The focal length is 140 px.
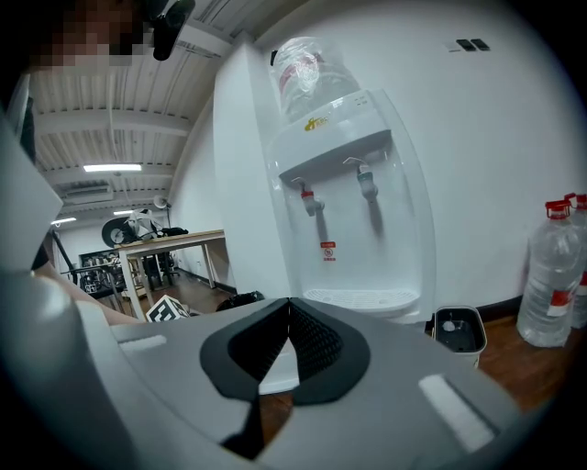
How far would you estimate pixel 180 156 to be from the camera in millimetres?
2424

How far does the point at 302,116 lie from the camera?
298 millimetres

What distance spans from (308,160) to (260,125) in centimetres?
52.2

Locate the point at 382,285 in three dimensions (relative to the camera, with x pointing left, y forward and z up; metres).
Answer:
(-0.172, 0.230, -0.107)

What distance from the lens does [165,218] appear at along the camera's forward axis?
3.08 meters

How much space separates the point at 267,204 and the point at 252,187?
0.443 feet

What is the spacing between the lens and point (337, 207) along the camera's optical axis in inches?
10.52

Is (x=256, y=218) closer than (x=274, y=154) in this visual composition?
No

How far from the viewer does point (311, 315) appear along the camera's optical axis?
0.08 metres

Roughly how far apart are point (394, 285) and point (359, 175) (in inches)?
8.21

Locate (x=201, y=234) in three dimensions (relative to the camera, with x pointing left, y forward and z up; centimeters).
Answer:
(82.5, 109.3, -3.5)

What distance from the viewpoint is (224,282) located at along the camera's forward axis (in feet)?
5.31

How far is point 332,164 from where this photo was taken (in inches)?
9.89

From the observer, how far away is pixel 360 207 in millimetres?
242

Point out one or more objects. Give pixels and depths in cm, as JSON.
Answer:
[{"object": "dispenser", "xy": [349, 202], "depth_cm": 25.3}]

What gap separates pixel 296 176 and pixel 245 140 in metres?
0.57

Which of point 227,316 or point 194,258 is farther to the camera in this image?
point 194,258
